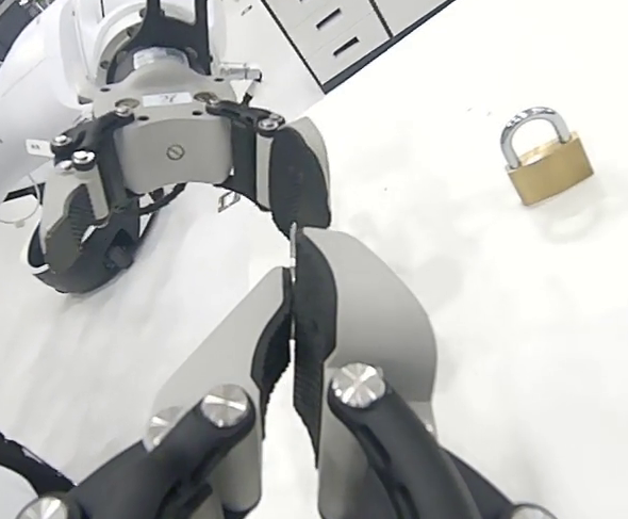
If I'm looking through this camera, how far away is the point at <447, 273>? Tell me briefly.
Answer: Its depth is about 34.2 centimeters.
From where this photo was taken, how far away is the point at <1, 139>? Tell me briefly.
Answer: Depth: 41.6 centimeters.
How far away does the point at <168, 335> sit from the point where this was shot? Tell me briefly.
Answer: I'd say 185.2 centimeters.
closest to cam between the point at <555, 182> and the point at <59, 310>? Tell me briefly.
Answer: The point at <555, 182>, it seems.
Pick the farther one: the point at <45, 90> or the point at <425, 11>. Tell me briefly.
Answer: I'd go with the point at <425, 11>.
